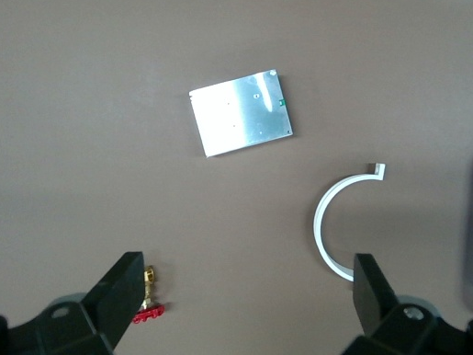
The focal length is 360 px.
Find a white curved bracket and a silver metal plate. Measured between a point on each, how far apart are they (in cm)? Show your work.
White curved bracket: pixel (343, 271), depth ~ 53.3 cm
Silver metal plate: pixel (241, 113), depth ~ 51.8 cm
Difference across the image ~ 28.1 cm
Depth difference = 53.3 - 51.8 = 1.5 cm
Distance = sqrt(difference across the image**2 + depth difference**2) = sqrt(28.1**2 + 1.5**2) = 28.1 cm
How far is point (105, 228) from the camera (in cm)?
55.4
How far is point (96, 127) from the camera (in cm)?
55.3
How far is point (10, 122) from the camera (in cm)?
55.1
